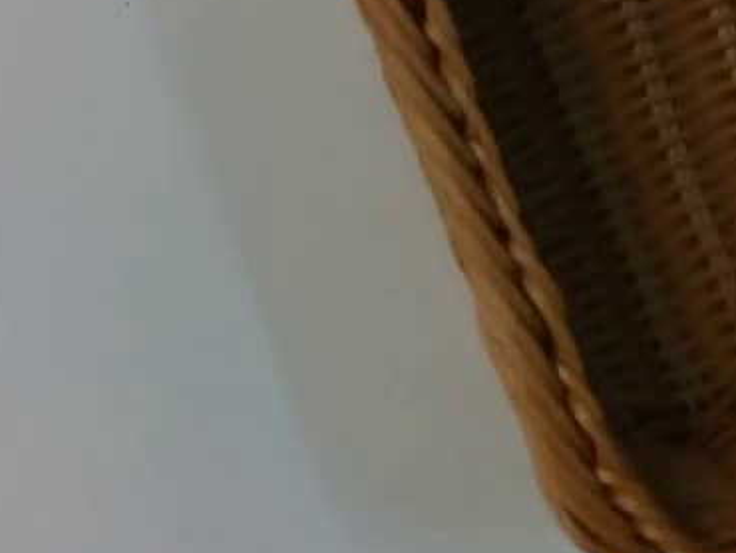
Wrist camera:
(1) From the camera, how far is the surface at <305, 281>?
Solution: about 29.3 centimeters
(2) Give me the range from the camera to the surface at <546, 323>.
Solution: about 23.5 centimeters
(3) Work out how far the surface at <243, 106> is from the camera's viewpoint.
Solution: about 29.9 centimeters
(4) Which object lies further away from the lens, the surface at <162, 490> or the surface at <681, 42>?
Solution: the surface at <681, 42>
